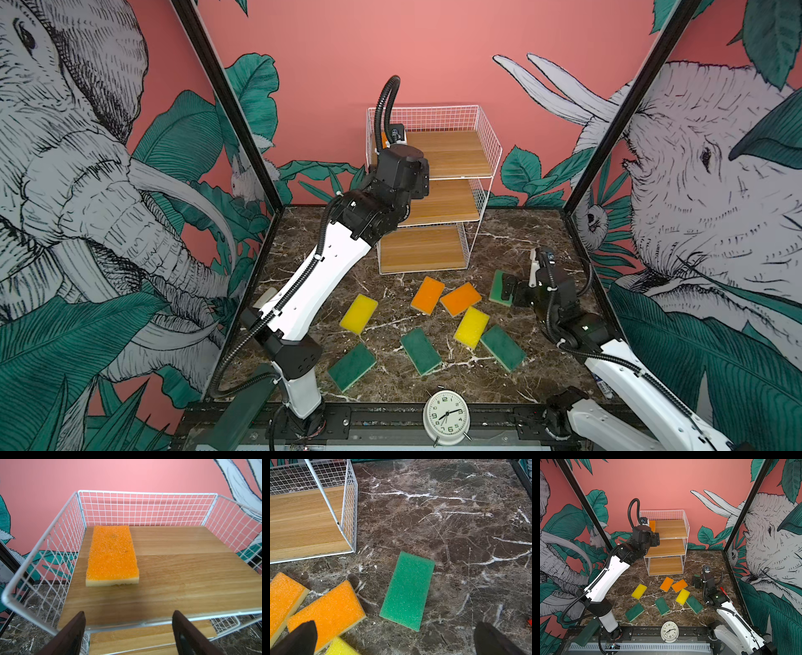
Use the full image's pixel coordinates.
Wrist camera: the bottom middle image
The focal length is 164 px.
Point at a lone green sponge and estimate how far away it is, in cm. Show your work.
Position in the image: (406, 589)
Endpoints: (389, 585), (427, 596)
Apparent span = √((427 − 389)² + (596 − 585)²) = 40 px
True span ≈ 6.7 cm
Depth = focal length × true span / apparent span = 164 × 6.7 / 40 = 27.5 cm
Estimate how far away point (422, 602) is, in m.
0.27
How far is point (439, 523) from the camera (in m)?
0.37
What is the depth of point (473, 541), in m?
0.34
